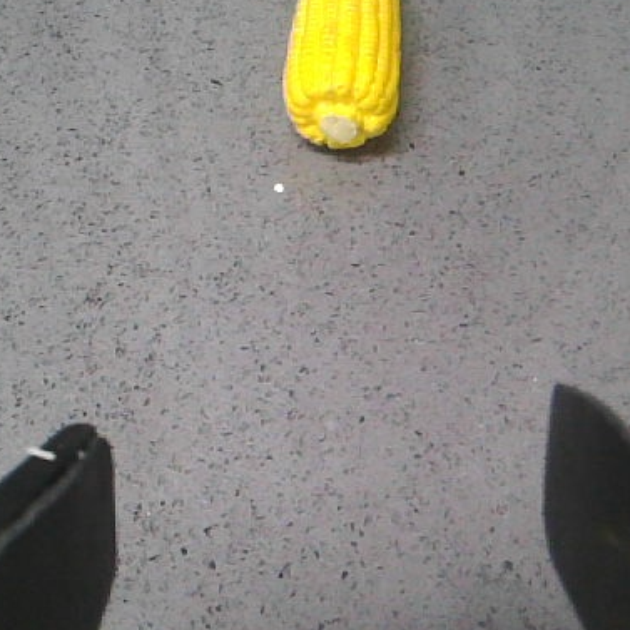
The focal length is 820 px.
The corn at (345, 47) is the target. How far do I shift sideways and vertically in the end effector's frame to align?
0.6 cm to the right, then 3.0 cm up
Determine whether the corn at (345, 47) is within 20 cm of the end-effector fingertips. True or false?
False
